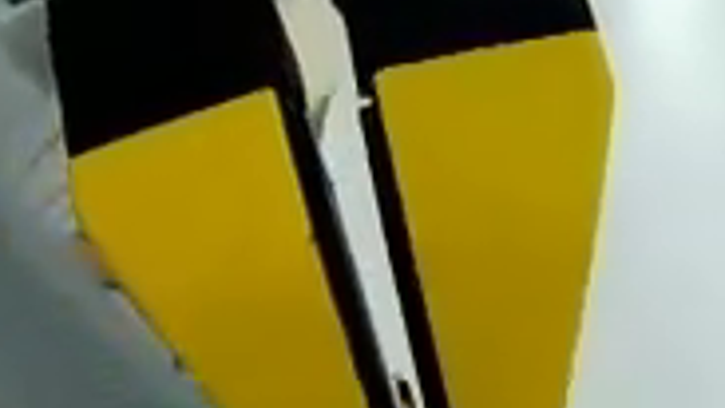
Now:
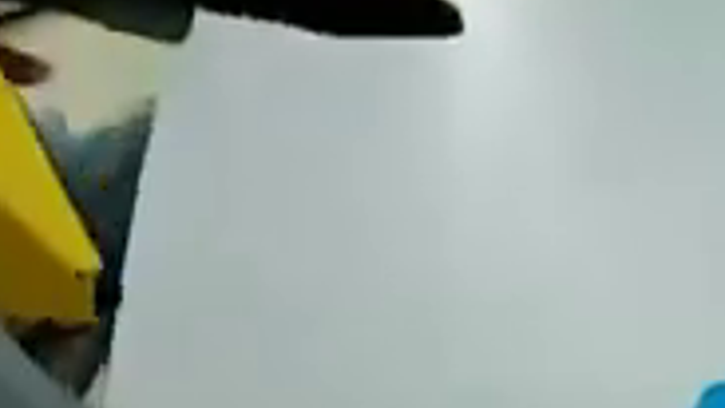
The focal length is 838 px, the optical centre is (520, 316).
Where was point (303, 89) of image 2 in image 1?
hidden
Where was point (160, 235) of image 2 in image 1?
hidden
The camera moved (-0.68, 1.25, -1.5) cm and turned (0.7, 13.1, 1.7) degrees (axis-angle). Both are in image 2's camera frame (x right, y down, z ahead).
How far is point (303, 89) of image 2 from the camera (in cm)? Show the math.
Same point in image 1: hidden, so can't triangulate
Estimated depth ≈ 46.3 cm
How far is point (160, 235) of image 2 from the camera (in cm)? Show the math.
Same point in image 1: hidden, so can't triangulate
Estimated depth ≈ 33.0 cm
